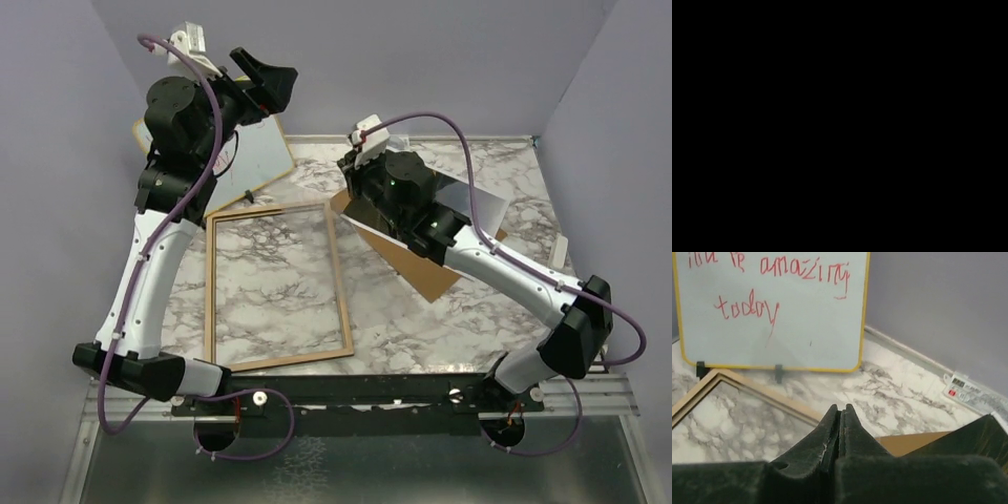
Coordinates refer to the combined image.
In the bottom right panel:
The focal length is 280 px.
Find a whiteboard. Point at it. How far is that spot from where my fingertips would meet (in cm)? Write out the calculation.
Where the fingertips would meet: pixel (843, 410), depth: about 14.9 cm
Whiteboard: pixel (771, 295), depth: about 51.8 cm
Ahead = object depth - fingertip depth = 51.8 - 14.9 = 36.9 cm
Right of the fingertips: about -15.0 cm
Down from the fingertips: about -16.7 cm
Straight-line distance = sqrt(ahead^2 + right^2 + down^2) = sqrt(36.9^2 + (-15.0)^2 + (-16.7)^2) = 43.2 cm
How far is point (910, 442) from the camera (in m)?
0.513
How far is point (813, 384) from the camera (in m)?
0.575
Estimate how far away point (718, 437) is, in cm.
48.5
